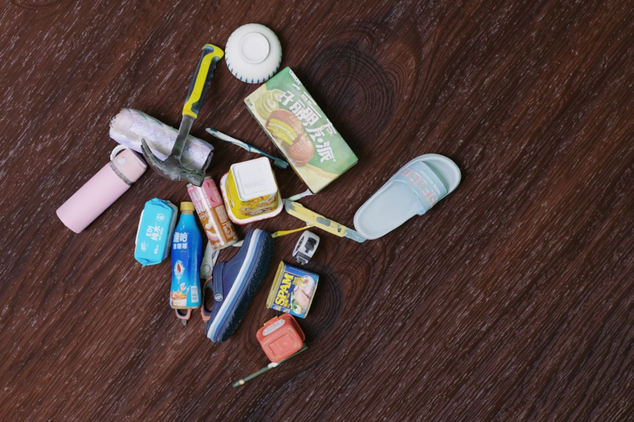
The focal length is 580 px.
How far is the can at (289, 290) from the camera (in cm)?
122.8
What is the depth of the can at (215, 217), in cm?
119.5
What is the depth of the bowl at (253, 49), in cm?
116.7
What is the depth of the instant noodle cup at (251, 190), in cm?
115.3
